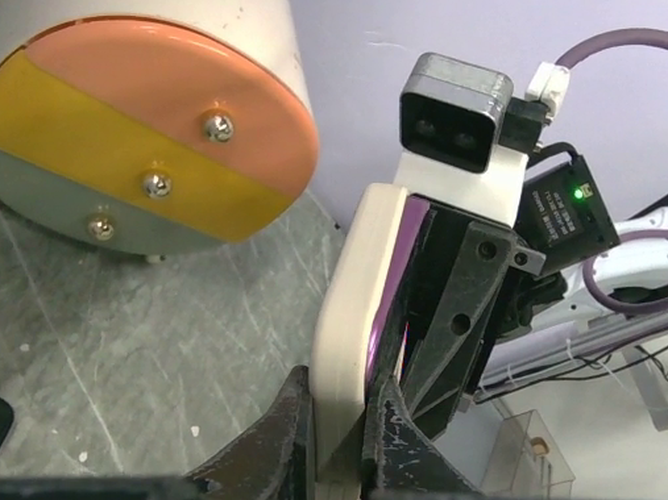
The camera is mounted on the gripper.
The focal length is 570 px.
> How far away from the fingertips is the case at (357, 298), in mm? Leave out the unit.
27
